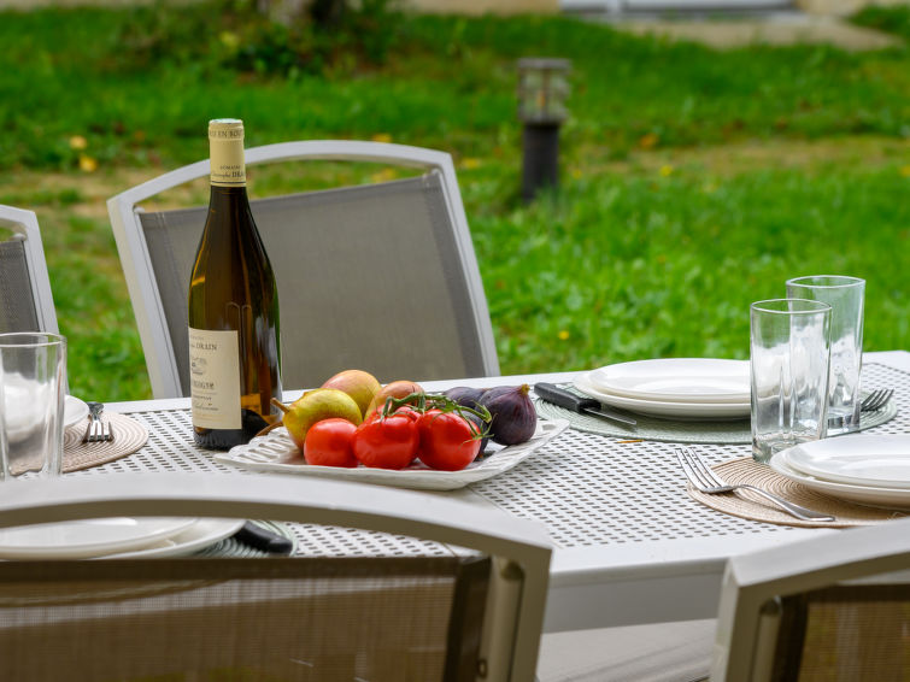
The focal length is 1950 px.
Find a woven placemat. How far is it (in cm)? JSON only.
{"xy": [684, 427], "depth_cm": 187.9}
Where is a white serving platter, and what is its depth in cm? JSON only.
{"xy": [407, 477], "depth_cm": 164.2}
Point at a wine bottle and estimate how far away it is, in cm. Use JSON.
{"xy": [233, 309], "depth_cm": 180.2}
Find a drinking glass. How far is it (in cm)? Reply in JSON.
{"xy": [788, 374], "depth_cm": 173.5}
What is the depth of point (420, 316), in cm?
239.2
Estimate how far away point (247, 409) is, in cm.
178.6
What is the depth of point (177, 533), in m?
1.487
